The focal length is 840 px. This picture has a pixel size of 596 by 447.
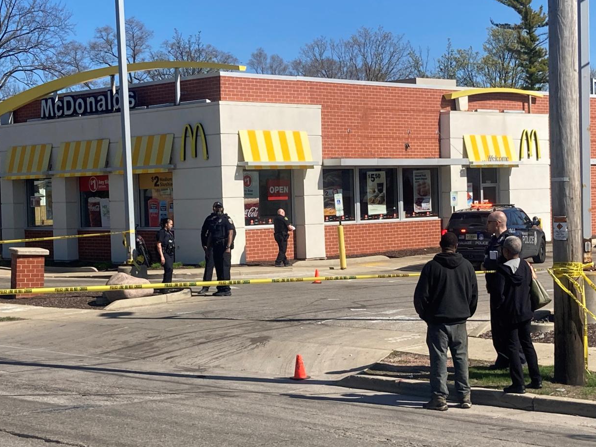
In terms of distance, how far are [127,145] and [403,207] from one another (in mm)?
10787

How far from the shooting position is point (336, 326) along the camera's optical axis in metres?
13.3

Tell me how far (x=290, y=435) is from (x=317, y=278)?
19.0 feet

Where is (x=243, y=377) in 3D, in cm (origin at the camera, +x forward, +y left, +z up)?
(1042, 68, -192)

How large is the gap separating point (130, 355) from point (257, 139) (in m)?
12.9

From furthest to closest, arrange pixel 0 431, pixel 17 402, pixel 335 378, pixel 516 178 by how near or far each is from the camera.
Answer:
pixel 516 178, pixel 335 378, pixel 17 402, pixel 0 431

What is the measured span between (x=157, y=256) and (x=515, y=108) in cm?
1446

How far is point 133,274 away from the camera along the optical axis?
19415 mm

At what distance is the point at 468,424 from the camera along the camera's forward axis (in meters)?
7.80

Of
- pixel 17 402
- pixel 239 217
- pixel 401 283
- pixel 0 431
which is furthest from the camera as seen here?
pixel 239 217

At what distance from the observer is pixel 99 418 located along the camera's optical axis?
310 inches

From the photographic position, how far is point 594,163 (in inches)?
1315

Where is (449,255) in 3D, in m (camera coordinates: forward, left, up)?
(8.46, -1.53, -0.33)

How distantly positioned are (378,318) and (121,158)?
547 inches

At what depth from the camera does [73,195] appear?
27437 millimetres

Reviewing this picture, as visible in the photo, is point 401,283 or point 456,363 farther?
point 401,283

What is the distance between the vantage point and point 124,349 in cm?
1240

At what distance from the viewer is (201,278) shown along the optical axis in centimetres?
2129

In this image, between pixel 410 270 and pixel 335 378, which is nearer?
pixel 335 378

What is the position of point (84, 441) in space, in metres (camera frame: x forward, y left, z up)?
(6.94, 1.77, -1.81)

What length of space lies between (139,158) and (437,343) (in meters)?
17.9

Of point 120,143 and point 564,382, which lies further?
point 120,143

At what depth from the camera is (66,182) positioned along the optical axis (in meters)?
27.2
